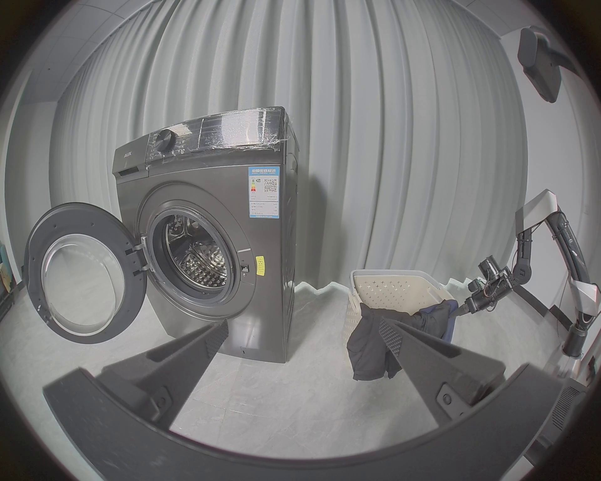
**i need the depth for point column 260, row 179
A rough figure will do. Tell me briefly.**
Close to 13 inches.

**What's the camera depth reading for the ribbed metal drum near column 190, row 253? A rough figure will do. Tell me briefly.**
28 inches from the camera.

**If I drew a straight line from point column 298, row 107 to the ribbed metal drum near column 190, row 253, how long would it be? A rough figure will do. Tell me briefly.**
~36 inches

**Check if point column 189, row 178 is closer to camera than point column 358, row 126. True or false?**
true

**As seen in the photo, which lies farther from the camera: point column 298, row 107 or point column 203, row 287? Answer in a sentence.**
Point column 298, row 107 is further.

